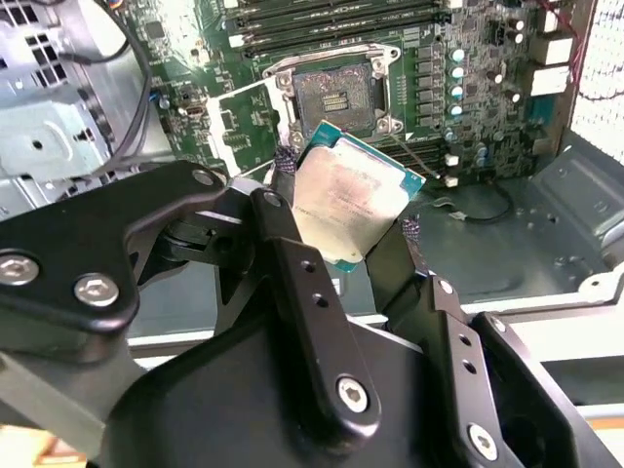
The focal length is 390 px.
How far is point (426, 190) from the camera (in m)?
0.34
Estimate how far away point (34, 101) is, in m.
0.23
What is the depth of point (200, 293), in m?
0.28
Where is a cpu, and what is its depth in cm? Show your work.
Location: (343, 204)
Opposite edges: (296, 172), (389, 227)
Size in pixels = √((389 - 296)² + (227 - 172)²) = 108 px
Actual size ≈ 4.2 cm
Distance from the camera = focal length × actual size / size in pixels = 390 × 4.2 / 108 = 15.2 cm
